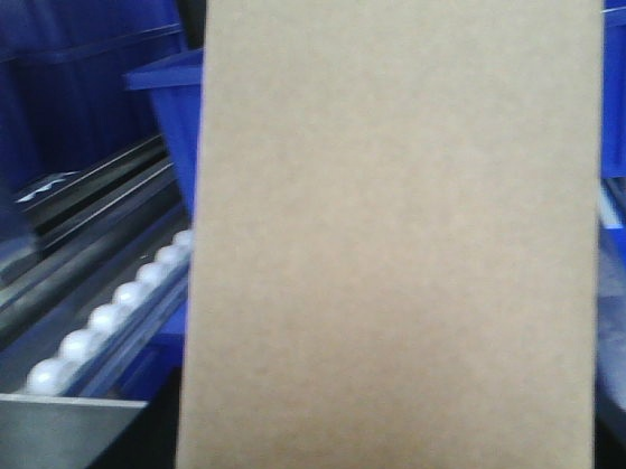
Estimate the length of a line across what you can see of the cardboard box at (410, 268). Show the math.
Actual size ≈ 5.8 cm
Edge pixels: (193, 264), (596, 273)
Size in pixels = sqrt((596 - 193)^2 + (273 - 264)^2) = 403 px
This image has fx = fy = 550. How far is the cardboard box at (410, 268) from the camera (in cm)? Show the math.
Distance from the camera = focal length * actual size / size in pixels = 550 * 5.8 / 403 = 7.9 cm
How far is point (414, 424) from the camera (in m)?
0.079
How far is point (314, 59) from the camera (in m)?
0.080
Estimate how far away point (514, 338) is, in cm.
7.9
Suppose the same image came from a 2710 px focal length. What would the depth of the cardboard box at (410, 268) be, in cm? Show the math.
Distance from the camera = focal length * actual size / size in pixels = 2710 * 5.8 / 403 = 39.0 cm
